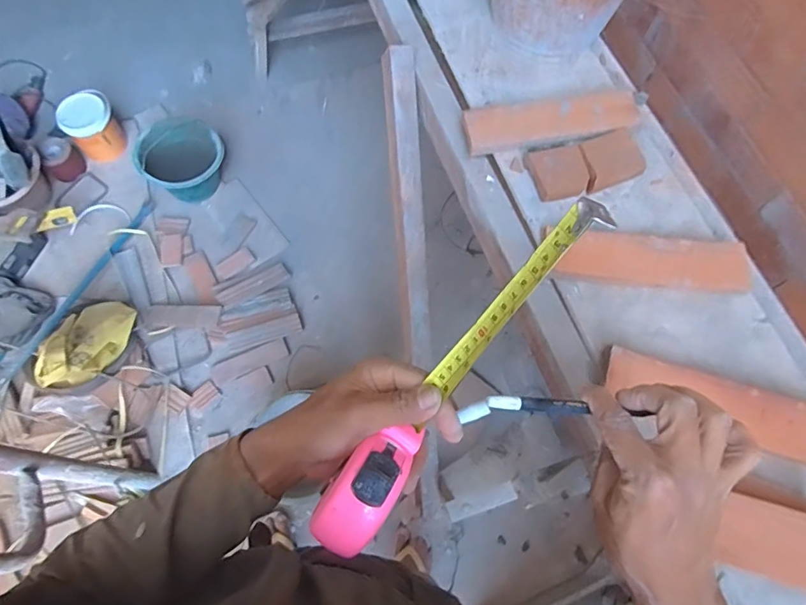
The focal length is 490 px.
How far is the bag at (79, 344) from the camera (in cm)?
131.4
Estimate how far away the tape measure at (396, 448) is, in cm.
30.5
